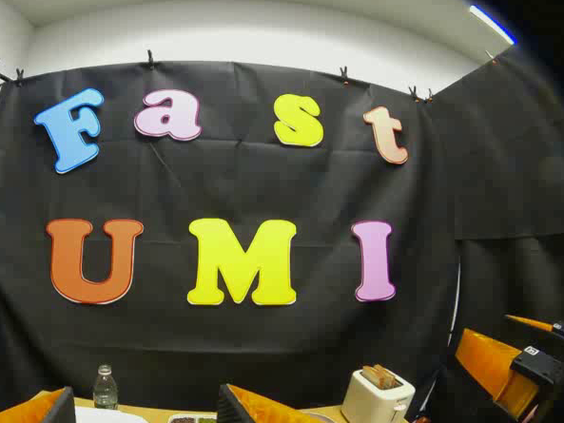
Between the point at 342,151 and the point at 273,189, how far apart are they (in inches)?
11.87

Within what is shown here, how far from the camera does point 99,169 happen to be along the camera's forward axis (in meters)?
0.808

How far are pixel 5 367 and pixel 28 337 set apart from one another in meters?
0.178

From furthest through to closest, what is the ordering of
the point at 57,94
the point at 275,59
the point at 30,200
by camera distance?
the point at 275,59, the point at 57,94, the point at 30,200

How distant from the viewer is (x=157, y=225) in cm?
82.3

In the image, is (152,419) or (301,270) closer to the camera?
(152,419)

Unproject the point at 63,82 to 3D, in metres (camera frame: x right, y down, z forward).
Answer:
(-0.711, -0.594, 0.813)

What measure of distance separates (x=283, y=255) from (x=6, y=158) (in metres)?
0.978

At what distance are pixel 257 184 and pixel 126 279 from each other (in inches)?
19.92

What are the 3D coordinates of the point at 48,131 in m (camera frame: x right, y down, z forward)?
(-0.723, -0.347, 0.762)

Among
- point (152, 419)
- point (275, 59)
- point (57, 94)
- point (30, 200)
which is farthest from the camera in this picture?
point (275, 59)

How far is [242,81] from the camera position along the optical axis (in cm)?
98.7

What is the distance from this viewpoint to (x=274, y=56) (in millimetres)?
1112

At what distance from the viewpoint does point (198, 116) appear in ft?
3.036

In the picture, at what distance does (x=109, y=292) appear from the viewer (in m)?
0.721

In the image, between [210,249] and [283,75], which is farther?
[283,75]

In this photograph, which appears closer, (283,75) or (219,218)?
(219,218)

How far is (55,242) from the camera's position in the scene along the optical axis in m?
0.698

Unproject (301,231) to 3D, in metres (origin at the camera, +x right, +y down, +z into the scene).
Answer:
(0.059, 0.066, 0.931)

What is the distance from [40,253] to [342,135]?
1.084 m

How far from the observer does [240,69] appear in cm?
99.4

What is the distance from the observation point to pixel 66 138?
0.781 meters

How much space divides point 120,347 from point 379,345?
2.739 feet
